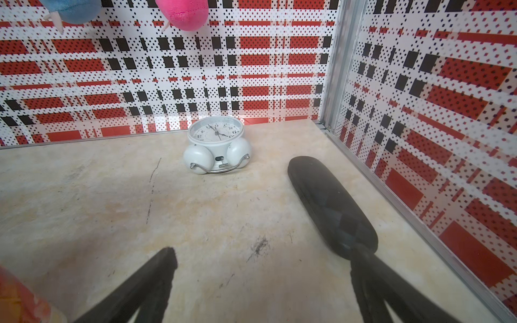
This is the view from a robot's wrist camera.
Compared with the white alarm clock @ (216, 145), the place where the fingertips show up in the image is lower.
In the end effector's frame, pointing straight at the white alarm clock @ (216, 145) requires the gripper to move down.
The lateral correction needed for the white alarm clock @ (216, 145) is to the left.
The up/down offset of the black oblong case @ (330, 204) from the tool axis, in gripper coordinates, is 6 cm down.
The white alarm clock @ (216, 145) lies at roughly 30 cm from the camera.
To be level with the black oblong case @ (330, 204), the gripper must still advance 12 cm.
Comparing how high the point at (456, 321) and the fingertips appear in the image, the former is lower.
